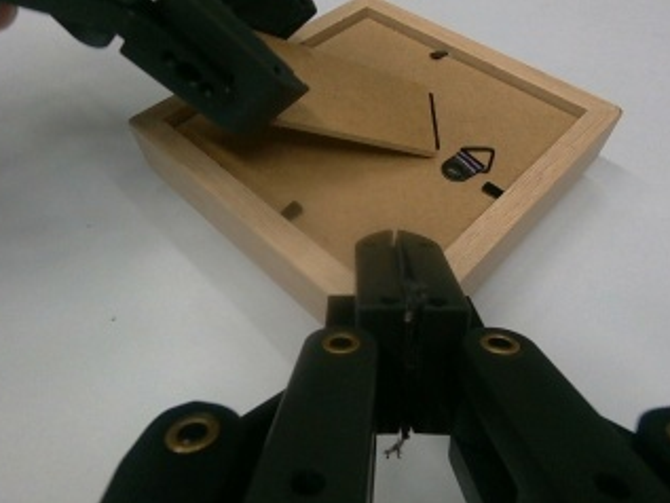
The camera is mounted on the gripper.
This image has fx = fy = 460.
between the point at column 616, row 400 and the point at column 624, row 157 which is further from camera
the point at column 624, row 157
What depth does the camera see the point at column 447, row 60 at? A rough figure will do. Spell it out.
eighteen centimetres
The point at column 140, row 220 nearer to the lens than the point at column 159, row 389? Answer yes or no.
no
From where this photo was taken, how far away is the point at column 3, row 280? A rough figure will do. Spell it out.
sixteen centimetres
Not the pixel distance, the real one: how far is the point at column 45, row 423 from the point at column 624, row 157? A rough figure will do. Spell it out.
twenty-two centimetres
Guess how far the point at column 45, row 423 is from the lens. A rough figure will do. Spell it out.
thirteen centimetres
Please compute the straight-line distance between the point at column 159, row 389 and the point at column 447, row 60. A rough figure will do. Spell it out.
fifteen centimetres
